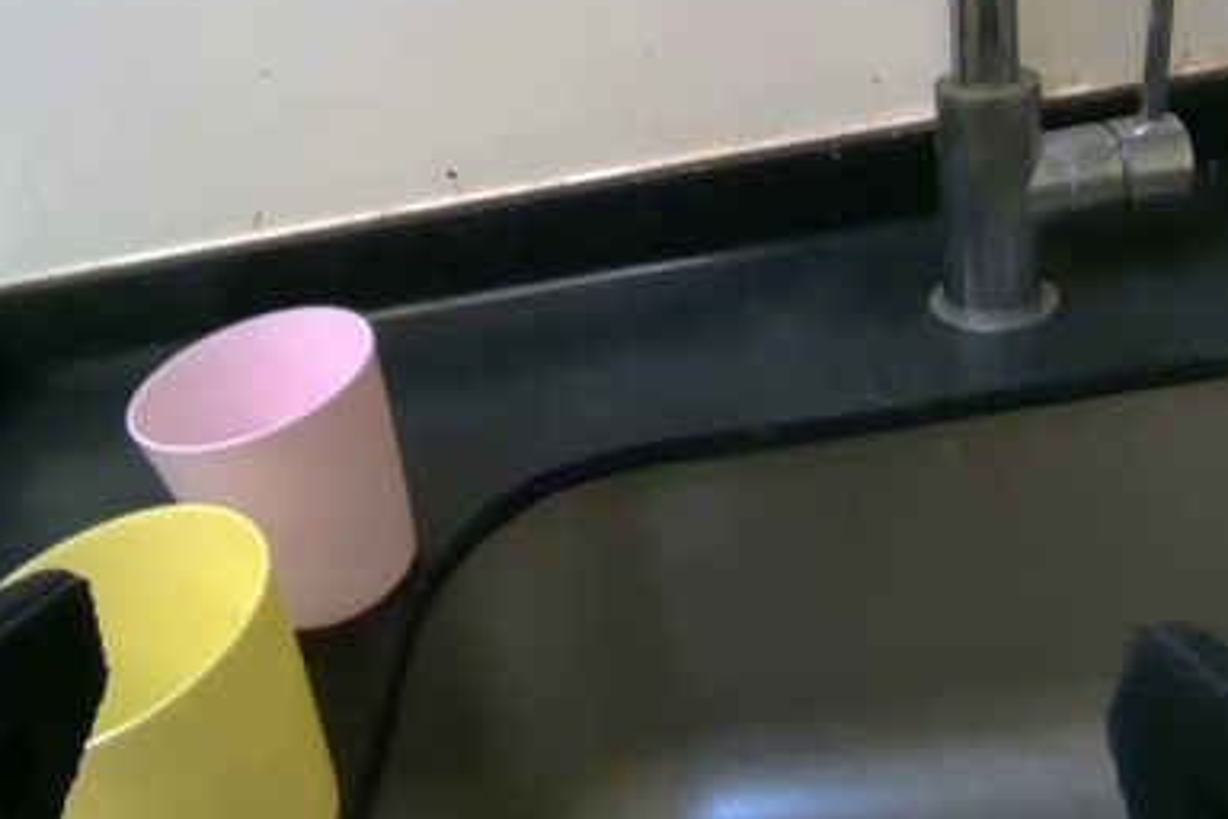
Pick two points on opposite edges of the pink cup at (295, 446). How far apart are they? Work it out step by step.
Actual span ≈ 9.8 cm
Endpoints: (218, 334), (392, 587)
Span in the image = √((392 − 218)² + (587 − 334)²) = 307 px
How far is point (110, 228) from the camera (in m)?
0.53
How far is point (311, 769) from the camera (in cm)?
23.7
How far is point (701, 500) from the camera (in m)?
0.39
